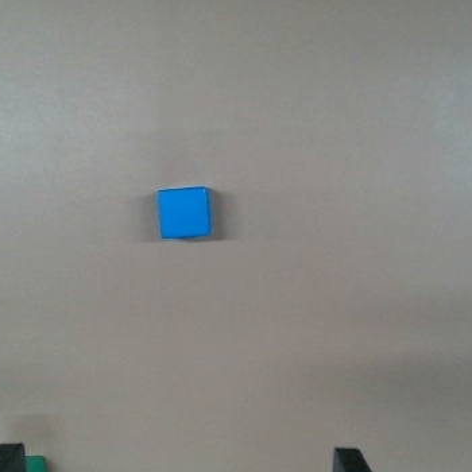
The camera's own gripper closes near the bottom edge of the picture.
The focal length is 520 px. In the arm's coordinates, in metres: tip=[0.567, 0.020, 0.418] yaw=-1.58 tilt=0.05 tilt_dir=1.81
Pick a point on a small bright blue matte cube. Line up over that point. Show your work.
Small bright blue matte cube: pixel (184, 207)
Spot straight below the gripper: (224, 275)
Gap right in the picture: about -0.038 m
Gap up in the picture: about 0.077 m
Picture right, in the arm's axes = (cos(yaw), sin(yaw)) = (cos(-1.58), sin(-1.58)) = (-0.009, -1.000)
Picture up, in the arm's axes = (-sin(yaw), cos(yaw)) = (1.000, -0.009)
Move = gap right * picture right + gap up * picture up = -0.038 * (-0.009, -1.000) + 0.077 * (1.000, -0.009) = (0.077, 0.037) m
Goal = tip + move = (0.567, 0.020) + (0.077, 0.037) = (0.644, 0.057) m
Length of the move = sqrt(0.077^2 + 0.037^2) = 0.085 m
Lined up before moving (within 0.02 m)? 0.085 >= 0.02, so no
